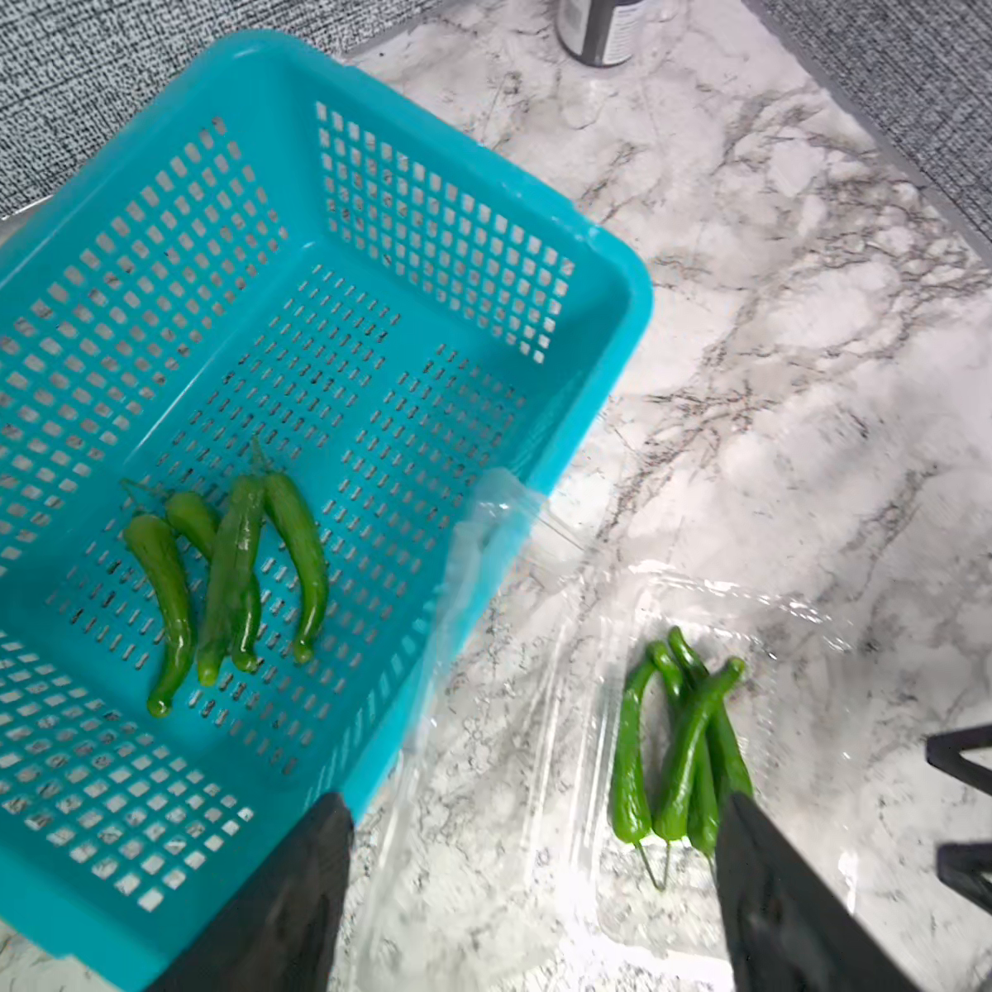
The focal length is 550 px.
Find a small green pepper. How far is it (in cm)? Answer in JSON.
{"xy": [284, 501], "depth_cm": 31.0}
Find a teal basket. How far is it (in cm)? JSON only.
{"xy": [296, 274], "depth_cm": 36.8}
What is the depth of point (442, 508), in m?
0.339
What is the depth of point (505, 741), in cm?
31.2
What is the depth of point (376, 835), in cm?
29.6
